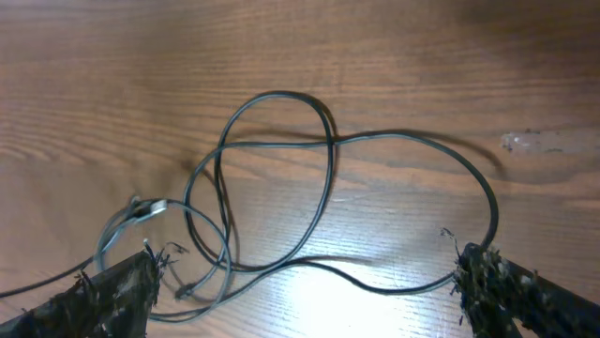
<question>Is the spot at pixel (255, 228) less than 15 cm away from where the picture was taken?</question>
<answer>No.</answer>
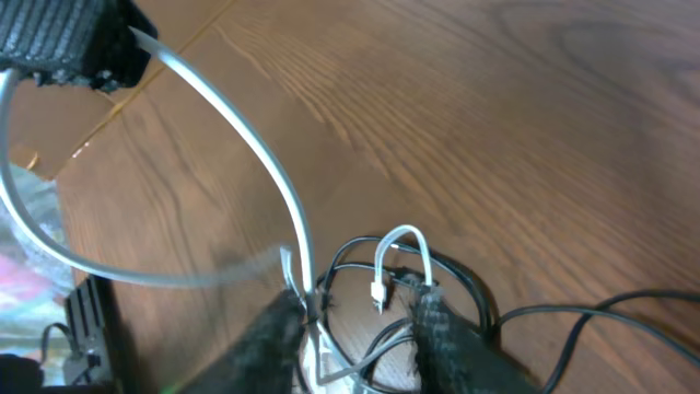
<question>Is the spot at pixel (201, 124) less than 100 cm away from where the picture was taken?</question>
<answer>Yes.</answer>
